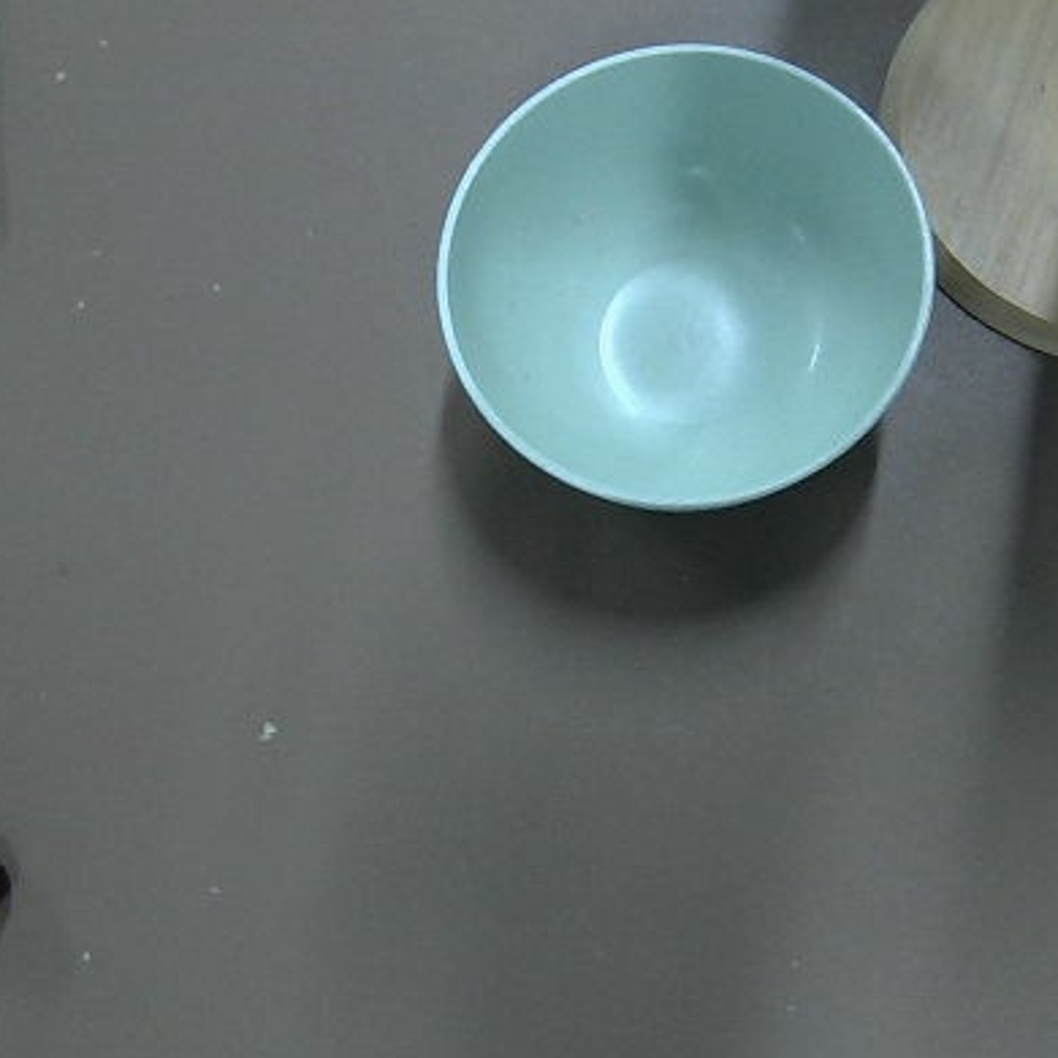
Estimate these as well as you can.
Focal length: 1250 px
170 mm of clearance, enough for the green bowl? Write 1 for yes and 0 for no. 1
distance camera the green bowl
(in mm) 386
